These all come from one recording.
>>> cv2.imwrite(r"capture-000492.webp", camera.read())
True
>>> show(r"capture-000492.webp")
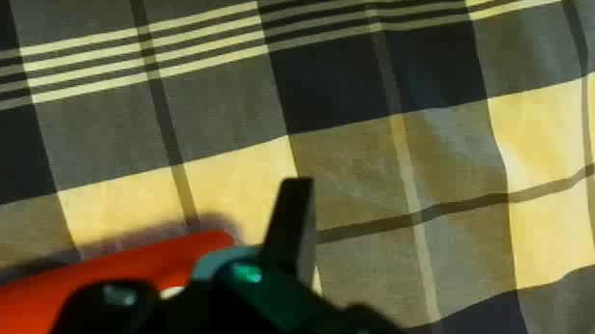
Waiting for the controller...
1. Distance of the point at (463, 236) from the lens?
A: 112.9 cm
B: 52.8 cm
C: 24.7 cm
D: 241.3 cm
B: 52.8 cm
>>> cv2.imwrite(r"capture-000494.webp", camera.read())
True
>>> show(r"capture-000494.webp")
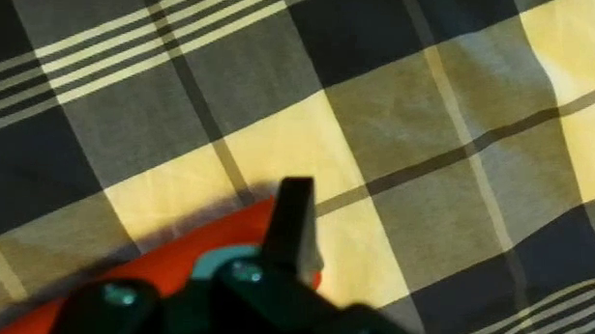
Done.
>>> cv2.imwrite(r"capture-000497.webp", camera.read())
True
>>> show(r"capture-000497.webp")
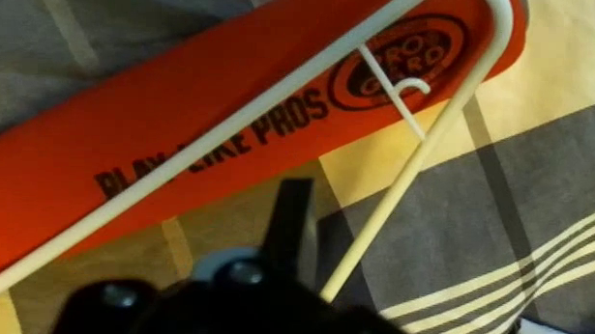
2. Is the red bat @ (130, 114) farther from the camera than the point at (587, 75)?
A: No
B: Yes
A: No
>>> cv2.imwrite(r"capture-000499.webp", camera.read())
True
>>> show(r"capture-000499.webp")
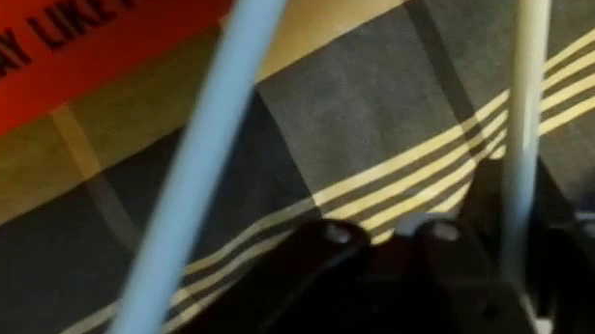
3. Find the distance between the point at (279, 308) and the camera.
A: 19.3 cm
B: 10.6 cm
B: 10.6 cm
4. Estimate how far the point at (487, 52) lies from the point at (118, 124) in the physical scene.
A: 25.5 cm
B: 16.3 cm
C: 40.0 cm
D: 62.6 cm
B: 16.3 cm
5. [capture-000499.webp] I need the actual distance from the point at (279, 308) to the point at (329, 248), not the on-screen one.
1.8 cm
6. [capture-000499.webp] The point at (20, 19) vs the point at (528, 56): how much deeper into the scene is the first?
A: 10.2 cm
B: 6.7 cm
A: 10.2 cm
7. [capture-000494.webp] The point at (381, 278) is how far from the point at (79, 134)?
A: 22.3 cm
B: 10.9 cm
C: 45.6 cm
A: 22.3 cm
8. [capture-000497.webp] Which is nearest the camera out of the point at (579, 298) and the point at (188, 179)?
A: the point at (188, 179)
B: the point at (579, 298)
A: the point at (188, 179)
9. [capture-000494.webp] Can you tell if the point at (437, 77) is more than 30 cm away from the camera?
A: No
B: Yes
B: Yes
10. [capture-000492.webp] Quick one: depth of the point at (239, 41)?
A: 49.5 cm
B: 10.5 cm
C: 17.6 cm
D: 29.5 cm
A: 49.5 cm
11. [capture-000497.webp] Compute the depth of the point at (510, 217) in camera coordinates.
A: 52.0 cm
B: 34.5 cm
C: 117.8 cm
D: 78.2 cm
B: 34.5 cm
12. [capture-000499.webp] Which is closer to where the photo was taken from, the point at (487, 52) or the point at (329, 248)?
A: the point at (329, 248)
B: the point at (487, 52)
A: the point at (329, 248)
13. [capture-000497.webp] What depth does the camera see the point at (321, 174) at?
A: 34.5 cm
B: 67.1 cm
A: 34.5 cm
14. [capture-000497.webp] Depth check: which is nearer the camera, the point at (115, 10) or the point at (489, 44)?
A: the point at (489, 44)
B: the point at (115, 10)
A: the point at (489, 44)
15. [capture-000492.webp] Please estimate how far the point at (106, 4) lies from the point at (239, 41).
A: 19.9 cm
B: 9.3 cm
B: 9.3 cm
